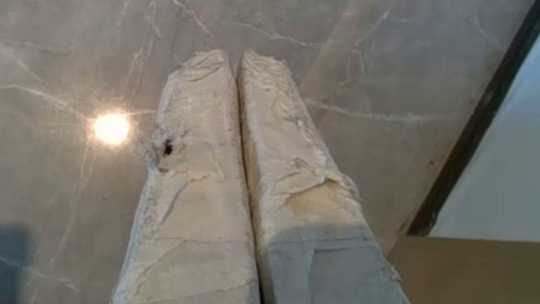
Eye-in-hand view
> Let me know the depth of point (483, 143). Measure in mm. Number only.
661
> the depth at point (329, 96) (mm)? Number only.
704
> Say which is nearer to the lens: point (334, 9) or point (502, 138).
point (502, 138)
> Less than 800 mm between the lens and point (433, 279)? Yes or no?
yes
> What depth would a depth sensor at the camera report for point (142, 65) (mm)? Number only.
683
